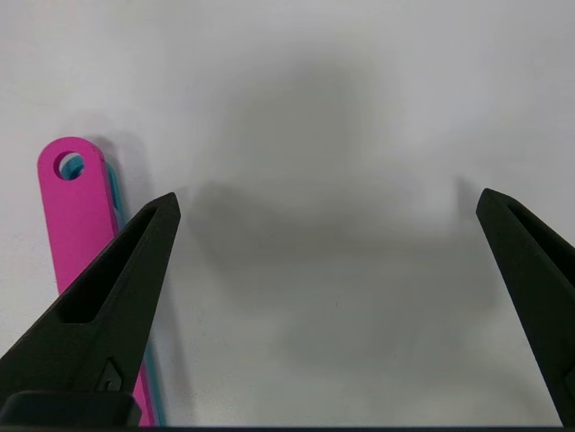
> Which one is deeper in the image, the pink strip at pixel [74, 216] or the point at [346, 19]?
It's the point at [346, 19].
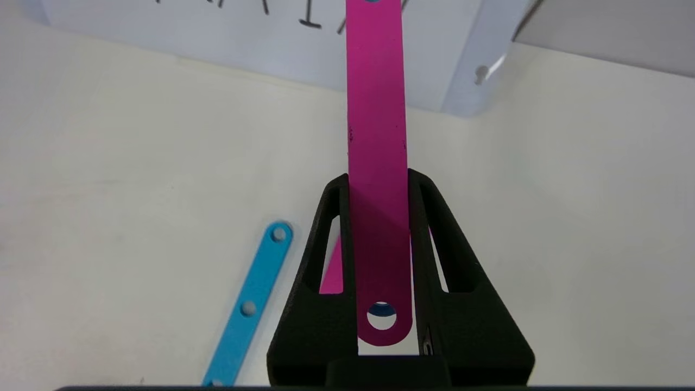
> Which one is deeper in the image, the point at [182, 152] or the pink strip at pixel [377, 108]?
It's the point at [182, 152].
